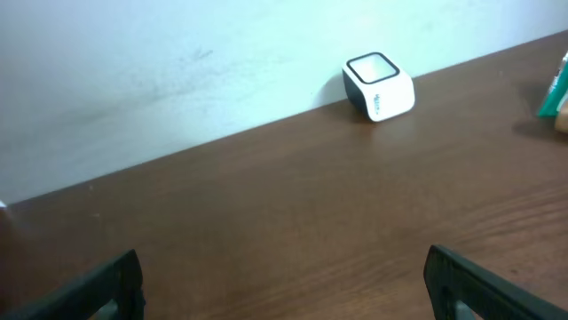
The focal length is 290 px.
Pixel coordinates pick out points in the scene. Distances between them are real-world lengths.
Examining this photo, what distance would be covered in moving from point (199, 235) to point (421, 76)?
1.806 feet

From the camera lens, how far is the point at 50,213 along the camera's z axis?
0.535 metres

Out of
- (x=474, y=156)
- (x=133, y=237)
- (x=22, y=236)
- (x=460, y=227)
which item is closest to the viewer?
(x=460, y=227)

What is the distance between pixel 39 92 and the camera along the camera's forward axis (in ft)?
1.700

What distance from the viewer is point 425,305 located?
0.239 meters

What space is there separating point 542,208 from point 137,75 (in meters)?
0.624

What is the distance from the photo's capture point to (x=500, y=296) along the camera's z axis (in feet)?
0.214

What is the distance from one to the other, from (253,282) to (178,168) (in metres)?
0.327

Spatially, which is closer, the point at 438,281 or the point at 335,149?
the point at 438,281

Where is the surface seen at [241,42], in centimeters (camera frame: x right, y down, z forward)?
(-8.0, -22.0, 53.4)

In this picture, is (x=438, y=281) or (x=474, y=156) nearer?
(x=438, y=281)

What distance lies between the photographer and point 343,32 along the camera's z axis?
0.555m

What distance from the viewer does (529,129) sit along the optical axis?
390 mm

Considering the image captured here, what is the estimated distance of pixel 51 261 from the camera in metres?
0.414

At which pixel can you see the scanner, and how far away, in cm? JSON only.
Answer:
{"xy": [380, 84], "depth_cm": 48.6}

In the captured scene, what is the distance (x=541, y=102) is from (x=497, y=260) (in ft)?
1.061

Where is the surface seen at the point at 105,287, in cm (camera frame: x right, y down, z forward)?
(-4.8, 3.4, 7.6)

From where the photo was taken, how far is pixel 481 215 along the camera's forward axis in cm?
29.7
